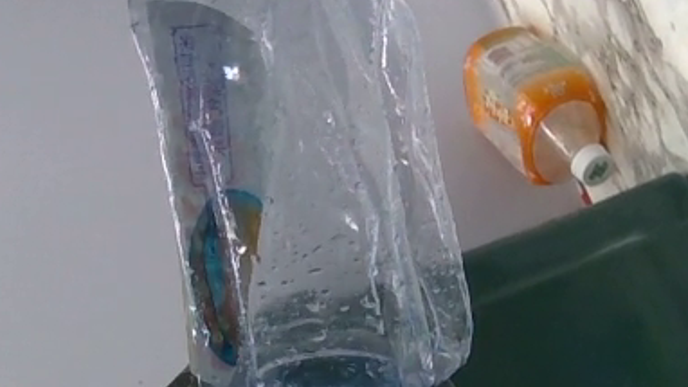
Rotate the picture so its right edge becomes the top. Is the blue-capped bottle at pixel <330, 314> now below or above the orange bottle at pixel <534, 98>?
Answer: Below.
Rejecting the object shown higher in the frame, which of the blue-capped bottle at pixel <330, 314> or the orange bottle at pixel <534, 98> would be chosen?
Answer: The blue-capped bottle.
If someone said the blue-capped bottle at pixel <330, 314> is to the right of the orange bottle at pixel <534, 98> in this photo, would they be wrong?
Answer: Yes.
